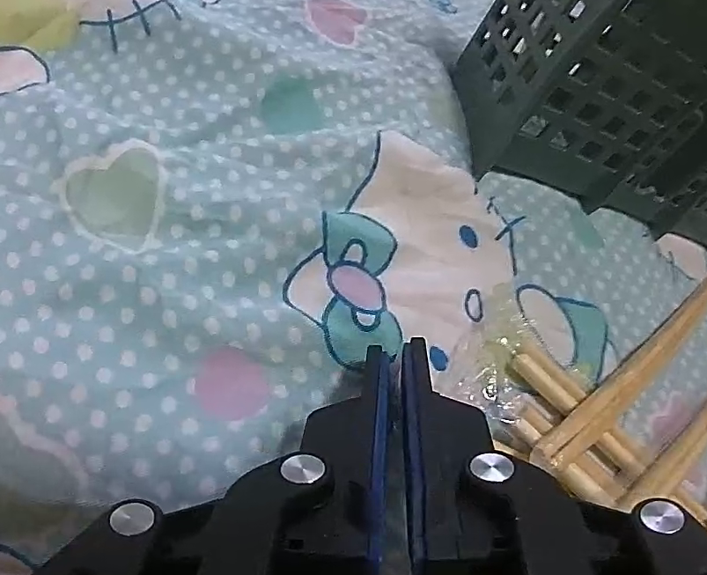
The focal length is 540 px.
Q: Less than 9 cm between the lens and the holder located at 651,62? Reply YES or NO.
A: NO
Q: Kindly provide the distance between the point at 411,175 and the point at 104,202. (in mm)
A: 91
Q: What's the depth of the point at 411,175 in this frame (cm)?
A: 16
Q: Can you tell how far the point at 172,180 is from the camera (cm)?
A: 13
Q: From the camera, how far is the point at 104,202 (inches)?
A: 5
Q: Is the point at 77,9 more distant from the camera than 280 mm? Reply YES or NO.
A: NO
